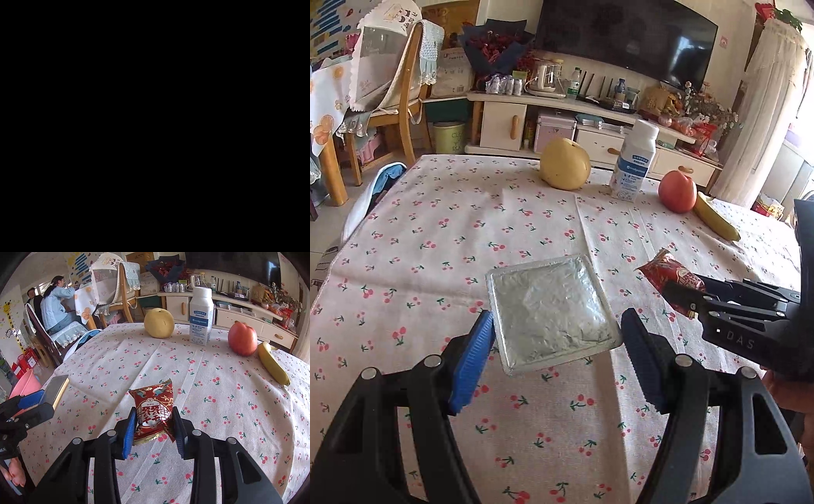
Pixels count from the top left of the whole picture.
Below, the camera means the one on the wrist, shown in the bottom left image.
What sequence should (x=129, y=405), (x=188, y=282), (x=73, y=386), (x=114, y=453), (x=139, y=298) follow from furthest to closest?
(x=139, y=298), (x=188, y=282), (x=73, y=386), (x=129, y=405), (x=114, y=453)

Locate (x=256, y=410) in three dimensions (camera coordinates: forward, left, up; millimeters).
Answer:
(133, -158, -47)

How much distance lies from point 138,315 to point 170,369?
1580 mm

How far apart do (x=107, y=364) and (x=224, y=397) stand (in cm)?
24.7

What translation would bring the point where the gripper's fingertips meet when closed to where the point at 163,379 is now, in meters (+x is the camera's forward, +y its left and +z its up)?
(0.074, -0.012, 0.037)

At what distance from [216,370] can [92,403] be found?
23.2 cm

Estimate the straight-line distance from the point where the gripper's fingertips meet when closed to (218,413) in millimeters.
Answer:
89

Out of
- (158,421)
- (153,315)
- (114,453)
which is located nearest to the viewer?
(114,453)

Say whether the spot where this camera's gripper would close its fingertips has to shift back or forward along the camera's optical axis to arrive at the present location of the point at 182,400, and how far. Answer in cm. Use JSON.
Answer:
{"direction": "forward", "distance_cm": 4.2}

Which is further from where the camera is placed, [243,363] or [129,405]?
[243,363]

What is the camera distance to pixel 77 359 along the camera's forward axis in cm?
30.4

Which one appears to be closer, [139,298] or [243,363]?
[243,363]

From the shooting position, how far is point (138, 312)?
1445 millimetres

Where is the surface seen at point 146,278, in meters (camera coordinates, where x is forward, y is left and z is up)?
(1.072, 0.125, 1.269)

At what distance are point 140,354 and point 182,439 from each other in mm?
222

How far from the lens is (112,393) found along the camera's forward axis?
0.196 metres

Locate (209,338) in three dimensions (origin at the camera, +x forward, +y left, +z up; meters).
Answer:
(0.261, -0.132, 0.103)

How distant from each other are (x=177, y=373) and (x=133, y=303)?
1427 millimetres

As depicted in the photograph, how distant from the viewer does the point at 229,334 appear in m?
0.220

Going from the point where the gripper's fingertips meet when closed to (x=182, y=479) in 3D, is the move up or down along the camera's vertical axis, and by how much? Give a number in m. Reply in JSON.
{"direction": "down", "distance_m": 0.075}

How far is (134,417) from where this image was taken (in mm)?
104

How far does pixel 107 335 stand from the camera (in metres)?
0.376

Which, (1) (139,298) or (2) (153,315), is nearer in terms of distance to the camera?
(2) (153,315)

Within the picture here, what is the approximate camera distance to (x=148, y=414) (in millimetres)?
103

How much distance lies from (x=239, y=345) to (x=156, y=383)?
0.197m

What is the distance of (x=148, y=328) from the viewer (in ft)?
0.922

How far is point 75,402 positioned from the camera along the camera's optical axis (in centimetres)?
19.2
